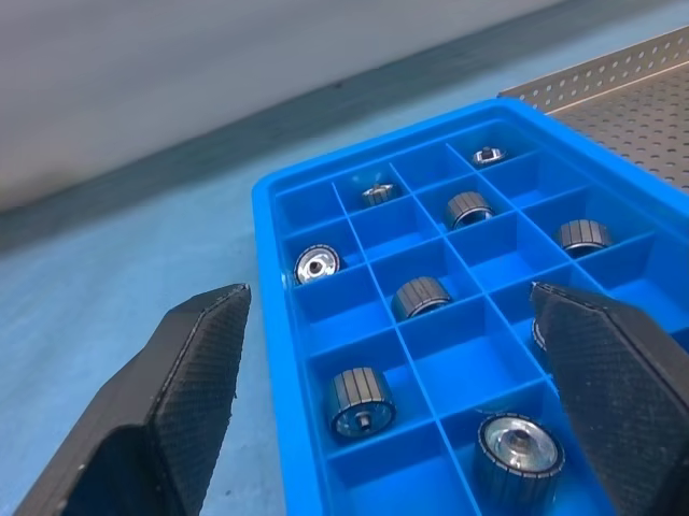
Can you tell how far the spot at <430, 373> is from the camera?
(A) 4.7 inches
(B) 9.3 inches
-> B
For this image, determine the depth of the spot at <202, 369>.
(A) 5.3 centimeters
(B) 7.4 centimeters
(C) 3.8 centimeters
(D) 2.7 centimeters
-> B
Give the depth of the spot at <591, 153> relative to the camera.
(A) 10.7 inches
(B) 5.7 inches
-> A
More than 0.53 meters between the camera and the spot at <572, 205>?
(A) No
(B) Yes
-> A
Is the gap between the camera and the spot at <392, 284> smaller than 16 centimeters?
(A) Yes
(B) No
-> B
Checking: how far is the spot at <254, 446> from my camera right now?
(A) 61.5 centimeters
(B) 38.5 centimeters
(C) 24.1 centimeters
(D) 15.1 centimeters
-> C
